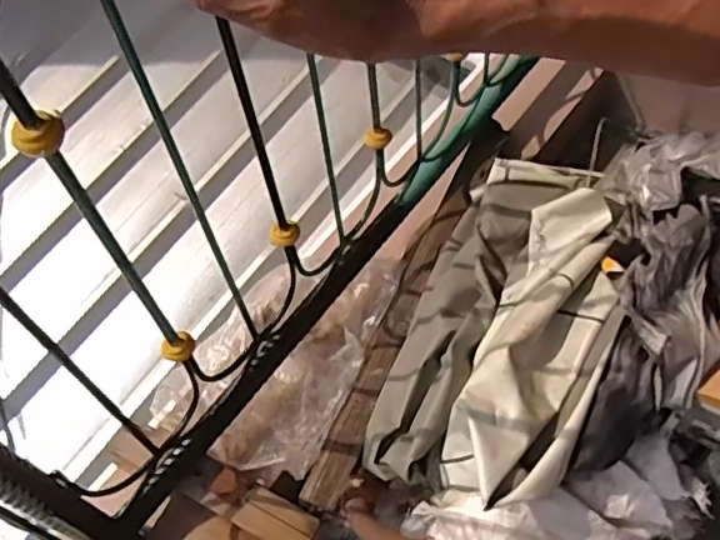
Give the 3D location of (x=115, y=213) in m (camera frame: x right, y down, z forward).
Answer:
(-0.624, -0.145, 1.828)

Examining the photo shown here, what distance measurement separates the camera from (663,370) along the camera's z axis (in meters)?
0.77

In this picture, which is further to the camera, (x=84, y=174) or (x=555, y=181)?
(x=84, y=174)

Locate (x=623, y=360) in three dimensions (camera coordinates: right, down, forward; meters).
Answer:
(0.318, 0.109, 0.864)

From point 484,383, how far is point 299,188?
1.09 m

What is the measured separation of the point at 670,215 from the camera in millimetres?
999

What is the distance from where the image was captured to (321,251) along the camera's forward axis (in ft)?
4.00

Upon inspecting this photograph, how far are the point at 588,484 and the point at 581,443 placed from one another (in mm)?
96

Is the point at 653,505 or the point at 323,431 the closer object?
the point at 653,505

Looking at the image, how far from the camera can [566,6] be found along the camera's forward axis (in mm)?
331

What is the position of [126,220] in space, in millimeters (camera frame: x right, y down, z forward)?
(-599, -127, 1840)

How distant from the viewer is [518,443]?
2.692 ft

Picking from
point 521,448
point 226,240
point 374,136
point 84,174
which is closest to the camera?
point 521,448

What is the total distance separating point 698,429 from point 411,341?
394mm

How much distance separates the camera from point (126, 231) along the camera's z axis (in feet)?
6.08

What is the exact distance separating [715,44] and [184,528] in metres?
0.93

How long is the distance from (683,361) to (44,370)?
4.438ft

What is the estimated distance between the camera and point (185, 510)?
102.8 cm

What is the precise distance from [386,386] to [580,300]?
0.971ft

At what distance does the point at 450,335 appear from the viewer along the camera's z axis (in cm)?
100.1

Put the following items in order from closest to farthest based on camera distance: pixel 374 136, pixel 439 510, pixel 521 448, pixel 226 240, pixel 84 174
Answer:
pixel 521 448
pixel 439 510
pixel 374 136
pixel 226 240
pixel 84 174

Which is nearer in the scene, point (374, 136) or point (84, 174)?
point (374, 136)

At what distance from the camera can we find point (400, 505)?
1103mm
